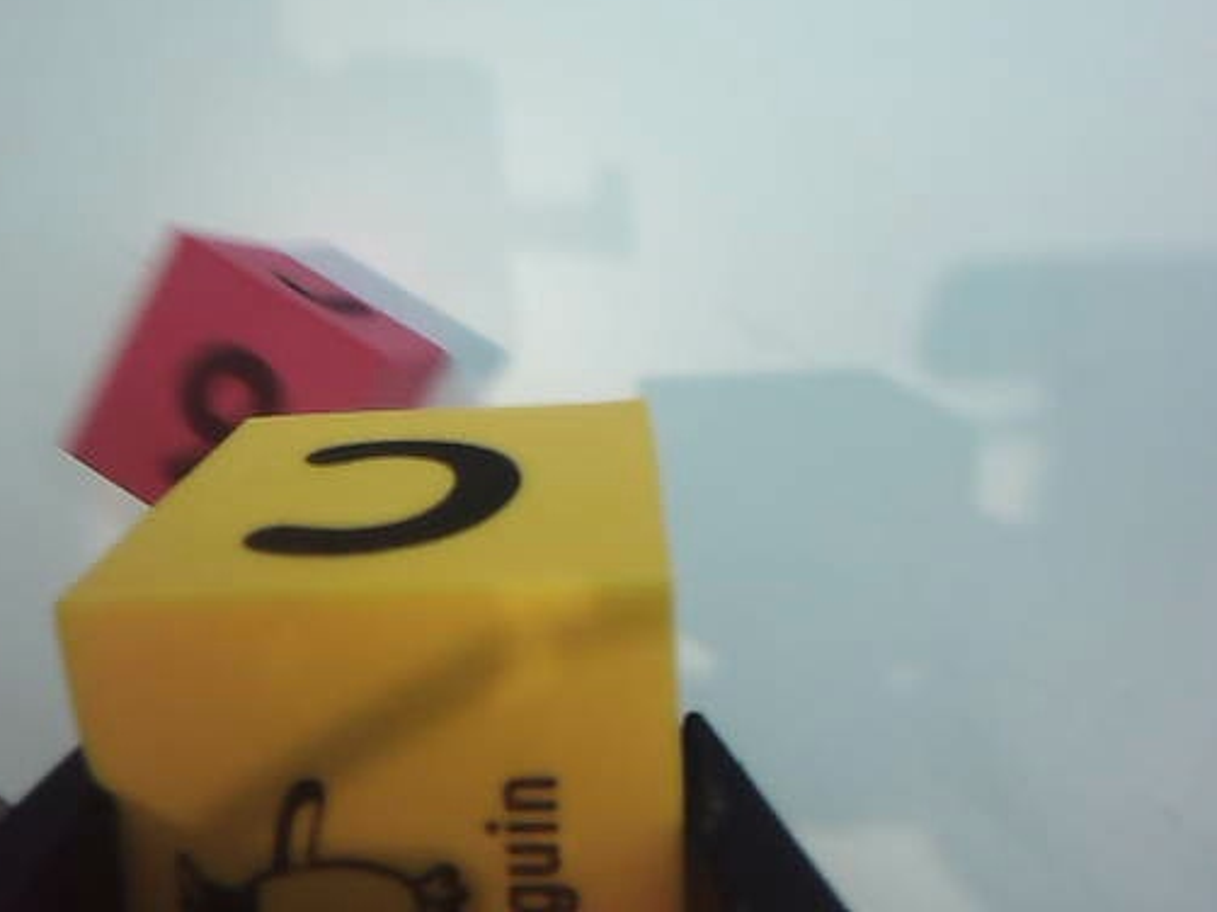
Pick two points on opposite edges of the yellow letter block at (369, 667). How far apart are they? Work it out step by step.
Real size ≈ 4.6 cm
Edge pixels: (71, 679), (670, 656)
Size in pixels = √((670 - 71)² + (679 - 656)²) = 599 px
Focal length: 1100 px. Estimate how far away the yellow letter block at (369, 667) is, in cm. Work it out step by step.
Distance from the camera = focal length · real size / size in pixels = 1100 · 4.6 / 599 = 8.4 cm
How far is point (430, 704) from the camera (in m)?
0.085
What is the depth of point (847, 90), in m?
0.234
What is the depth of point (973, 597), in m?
0.233
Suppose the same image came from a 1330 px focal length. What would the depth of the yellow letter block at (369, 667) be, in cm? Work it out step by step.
Distance from the camera = focal length · real size / size in pixels = 1330 · 4.6 / 599 = 10.2 cm
